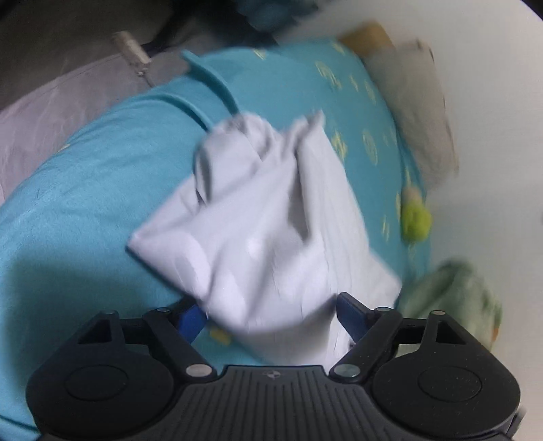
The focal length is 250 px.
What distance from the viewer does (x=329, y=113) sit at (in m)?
0.38

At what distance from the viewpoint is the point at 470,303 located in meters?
0.38

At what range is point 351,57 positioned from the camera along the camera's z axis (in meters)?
0.70

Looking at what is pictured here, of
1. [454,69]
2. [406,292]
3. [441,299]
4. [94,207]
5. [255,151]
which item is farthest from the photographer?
[454,69]

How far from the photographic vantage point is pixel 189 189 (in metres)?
0.16

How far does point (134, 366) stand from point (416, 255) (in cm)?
89.9

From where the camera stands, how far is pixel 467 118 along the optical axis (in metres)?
0.90

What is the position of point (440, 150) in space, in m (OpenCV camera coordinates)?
(0.752, -0.384, 0.919)

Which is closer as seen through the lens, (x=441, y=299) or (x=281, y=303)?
(x=281, y=303)

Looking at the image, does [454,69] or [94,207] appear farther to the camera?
[454,69]

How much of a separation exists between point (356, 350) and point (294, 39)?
135.9 cm

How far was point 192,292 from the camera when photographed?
0.12 metres

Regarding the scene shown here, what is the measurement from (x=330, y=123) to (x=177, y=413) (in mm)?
413

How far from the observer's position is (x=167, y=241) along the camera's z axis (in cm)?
12.1

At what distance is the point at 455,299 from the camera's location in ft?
1.34

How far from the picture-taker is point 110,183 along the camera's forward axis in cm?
12.9

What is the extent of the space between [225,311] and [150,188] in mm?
91

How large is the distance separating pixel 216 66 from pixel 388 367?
299 mm

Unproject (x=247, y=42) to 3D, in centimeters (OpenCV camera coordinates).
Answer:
(-12.6, -91.0, 93.5)

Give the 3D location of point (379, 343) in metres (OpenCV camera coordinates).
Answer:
(0.034, 0.035, 0.072)

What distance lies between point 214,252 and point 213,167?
0.06 meters

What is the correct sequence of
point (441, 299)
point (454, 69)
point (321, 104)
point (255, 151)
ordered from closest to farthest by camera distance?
point (255, 151)
point (321, 104)
point (441, 299)
point (454, 69)

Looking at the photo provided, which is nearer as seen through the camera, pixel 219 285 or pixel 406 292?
pixel 219 285
